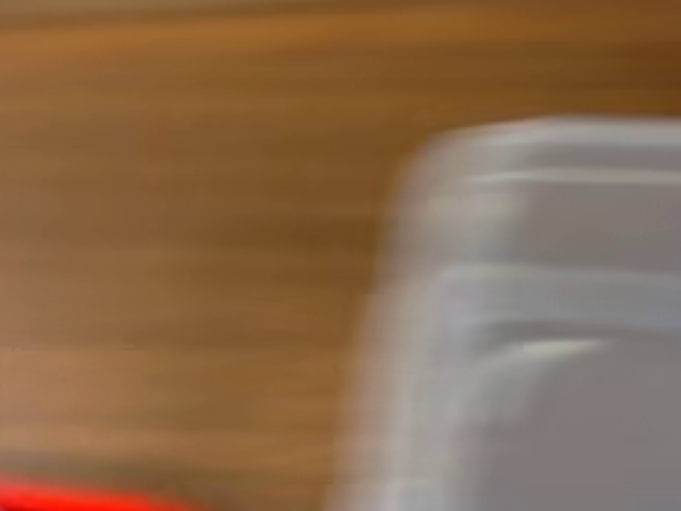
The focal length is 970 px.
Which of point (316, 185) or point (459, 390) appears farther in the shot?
point (316, 185)

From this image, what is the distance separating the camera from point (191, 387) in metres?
0.317

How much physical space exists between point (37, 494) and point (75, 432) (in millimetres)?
28

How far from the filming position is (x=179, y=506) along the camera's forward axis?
30.1 cm

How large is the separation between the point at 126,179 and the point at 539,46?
15.4 cm

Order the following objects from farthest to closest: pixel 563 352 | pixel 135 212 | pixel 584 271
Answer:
pixel 135 212 > pixel 563 352 > pixel 584 271

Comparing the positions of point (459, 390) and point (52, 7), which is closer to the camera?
point (459, 390)

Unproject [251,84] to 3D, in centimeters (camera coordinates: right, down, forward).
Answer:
(-3.4, -6.4, 36.1)

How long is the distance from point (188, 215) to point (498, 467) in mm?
132

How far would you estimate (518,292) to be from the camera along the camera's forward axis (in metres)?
0.309

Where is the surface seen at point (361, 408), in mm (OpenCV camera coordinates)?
(5, 48, 312)

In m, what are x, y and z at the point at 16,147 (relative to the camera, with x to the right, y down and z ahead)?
(-0.124, -0.042, 0.356)

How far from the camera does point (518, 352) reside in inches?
12.29

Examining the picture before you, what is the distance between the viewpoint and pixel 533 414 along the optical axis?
12.08 inches

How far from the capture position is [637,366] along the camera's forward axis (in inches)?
12.26

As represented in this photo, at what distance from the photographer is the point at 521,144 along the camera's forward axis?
230mm

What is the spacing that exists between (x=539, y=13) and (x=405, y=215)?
9.3 cm

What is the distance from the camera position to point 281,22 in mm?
372

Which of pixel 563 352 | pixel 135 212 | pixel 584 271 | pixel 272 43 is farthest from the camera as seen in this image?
pixel 272 43

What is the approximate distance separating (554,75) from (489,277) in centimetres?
8.7

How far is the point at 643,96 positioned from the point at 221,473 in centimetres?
19.0

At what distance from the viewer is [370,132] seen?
1.152 feet

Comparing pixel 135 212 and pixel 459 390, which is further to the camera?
pixel 135 212
